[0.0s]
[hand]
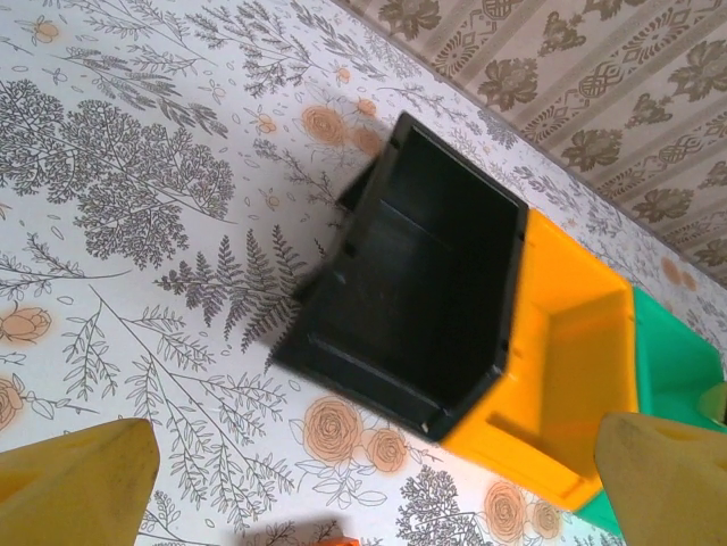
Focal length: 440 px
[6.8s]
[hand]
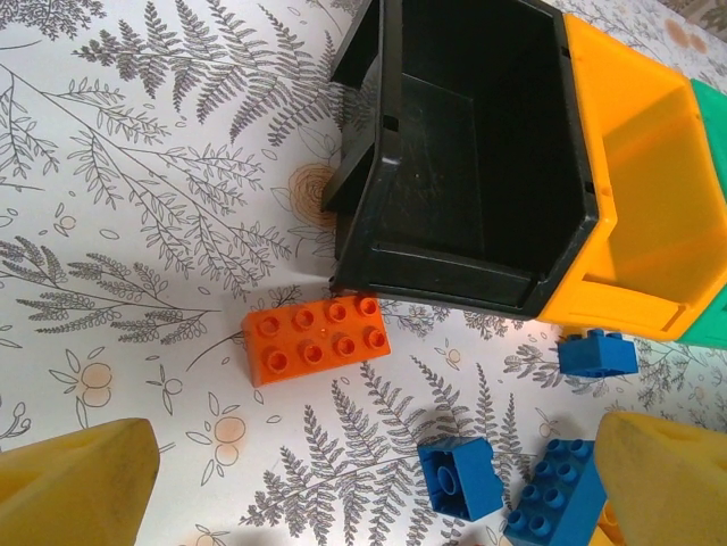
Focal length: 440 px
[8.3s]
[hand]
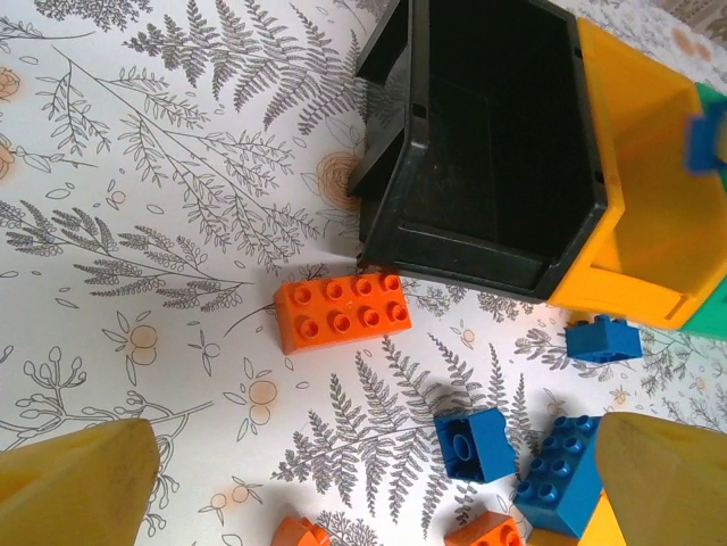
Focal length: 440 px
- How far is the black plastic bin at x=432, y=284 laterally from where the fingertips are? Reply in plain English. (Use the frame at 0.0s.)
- 4.9 cm right to line up with the black plastic bin at x=432, y=284.
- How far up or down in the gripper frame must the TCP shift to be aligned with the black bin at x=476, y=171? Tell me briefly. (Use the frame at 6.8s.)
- 0.3 cm up in the tool frame.
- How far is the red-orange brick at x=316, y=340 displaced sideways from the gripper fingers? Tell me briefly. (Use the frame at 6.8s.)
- Around 2.5 cm left.
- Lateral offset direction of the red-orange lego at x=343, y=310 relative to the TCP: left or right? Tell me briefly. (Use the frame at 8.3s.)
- Going by the photo, left.
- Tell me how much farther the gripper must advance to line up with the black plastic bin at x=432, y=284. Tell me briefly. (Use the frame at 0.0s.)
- 24.8 cm in the pointing direction.
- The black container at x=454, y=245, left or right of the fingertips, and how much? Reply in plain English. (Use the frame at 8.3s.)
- 4.2 cm right to line up with the black container at x=454, y=245.
